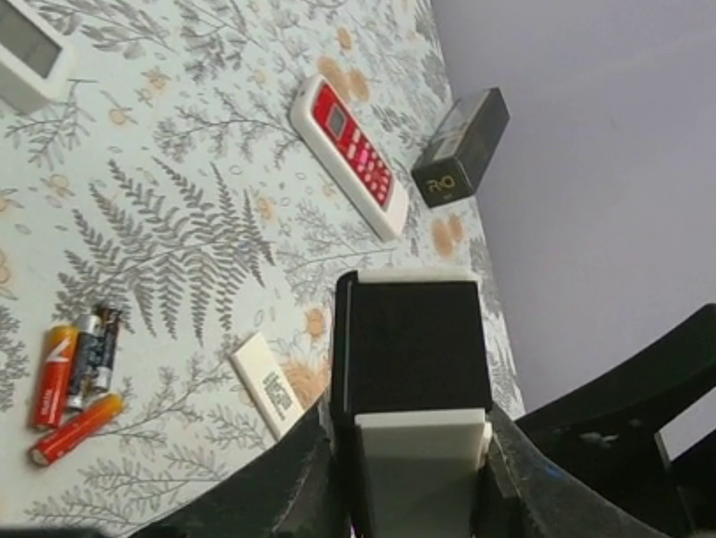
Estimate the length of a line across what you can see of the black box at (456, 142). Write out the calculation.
True size ≈ 6.1 cm
Endpoints: (437, 131), (490, 163)
Apparent size = √((490 − 437)² + (163 − 131)²) = 62 px
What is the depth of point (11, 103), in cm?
29.5
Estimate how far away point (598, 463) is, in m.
0.242
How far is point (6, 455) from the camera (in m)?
0.264
